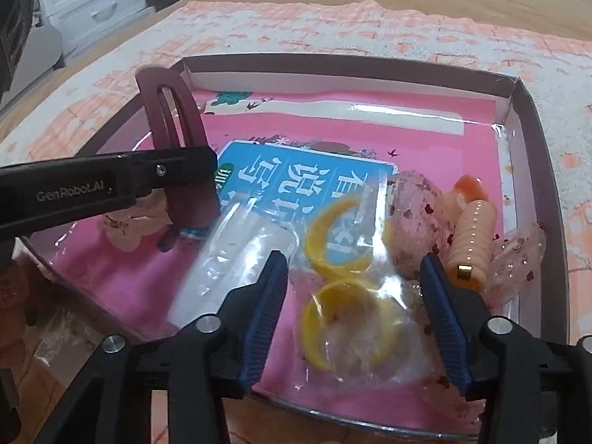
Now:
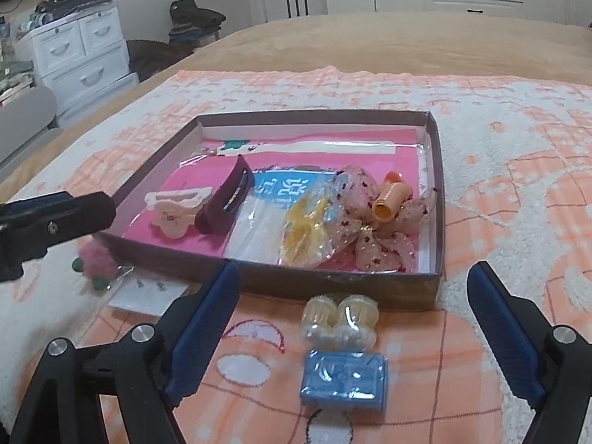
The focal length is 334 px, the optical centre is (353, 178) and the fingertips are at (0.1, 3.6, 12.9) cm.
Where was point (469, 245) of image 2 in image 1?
[575, 323]
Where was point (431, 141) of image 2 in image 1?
[524, 127]
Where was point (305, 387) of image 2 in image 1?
out of view
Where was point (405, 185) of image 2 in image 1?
[490, 208]
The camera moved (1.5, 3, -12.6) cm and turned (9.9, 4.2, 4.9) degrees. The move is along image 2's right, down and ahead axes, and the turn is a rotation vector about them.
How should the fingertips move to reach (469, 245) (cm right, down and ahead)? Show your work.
Same point in image 1: (575, 323)
Lens distortion: too large to triangulate
Depth ≈ 24.4 cm
Right of the camera ≈ 8.9 cm
Down from the camera ≈ 5.2 cm
Offset = (right, down, depth) − fingertips = (8.9, 5.2, 24.4) − (0.1, 3.6, 12.9) = (8.8, 1.6, 11.5) cm
Is that point where the fingertips would close? no
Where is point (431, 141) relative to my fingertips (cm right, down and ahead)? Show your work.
Same point in image 1: (524, 127)
Lens distortion: too large to triangulate
Depth ≈ 33.3 cm
Right of the camera ≈ 8.0 cm
Down from the camera ≈ -3.7 cm
Offset = (right, down, depth) − fingertips = (8.0, -3.7, 33.3) − (0.1, 3.6, 12.9) = (7.9, -7.3, 20.4) cm
Is that point where the fingertips would close? no
